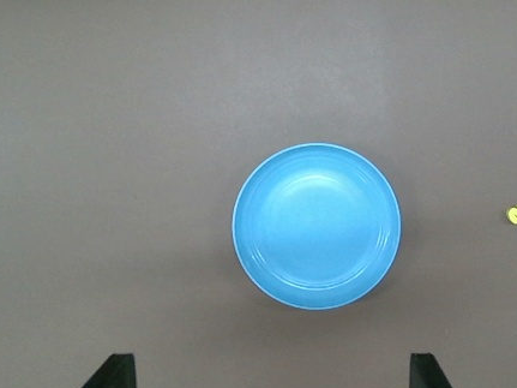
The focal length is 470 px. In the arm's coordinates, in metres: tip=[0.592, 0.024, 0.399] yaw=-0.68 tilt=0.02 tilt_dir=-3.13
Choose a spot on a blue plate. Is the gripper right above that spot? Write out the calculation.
Blue plate: at (317, 219)
Where the gripper would land: (301, 205)
Error right in the picture ~ 0.019 m
Error up in the picture ~ -0.017 m
Picture right, in the arm's axes = (cos(yaw), sin(yaw)) = (cos(-0.68), sin(-0.68)) = (0.778, -0.629)
Picture up, in the arm's axes = (-sin(yaw), cos(yaw)) = (0.629, 0.778)
Move = error right * picture right + error up * picture up = 0.019 * (0.778, -0.629) + (-0.017) * (0.629, 0.778) = (0.004, -0.025) m
New position = tip + move = (0.592, 0.024) + (0.004, -0.025) = (0.596, -0.001) m
Distance to move = sqrt(0.004**2 + (-0.025)**2) = 0.025 m
Lined up (within 0.02 m)? 0.025 >= 0.02, so no
